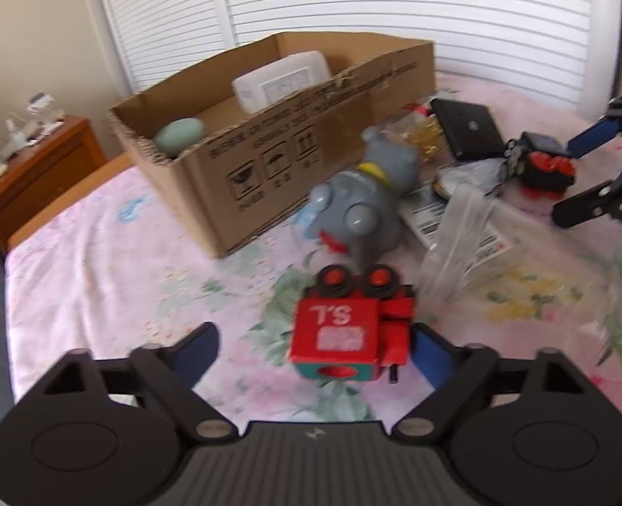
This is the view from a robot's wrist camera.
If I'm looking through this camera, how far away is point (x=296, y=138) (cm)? Its depth is about 20.5 cm.
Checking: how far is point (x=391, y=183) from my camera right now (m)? I'd estimate 0.187 m.
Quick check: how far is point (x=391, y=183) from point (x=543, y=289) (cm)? 10.7 cm or so.
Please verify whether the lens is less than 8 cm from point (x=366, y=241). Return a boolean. false
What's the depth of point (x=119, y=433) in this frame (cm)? Point (x=119, y=433) sits about 5.3 cm away.
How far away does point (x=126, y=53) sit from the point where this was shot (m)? Somewhere near 1.074 m.
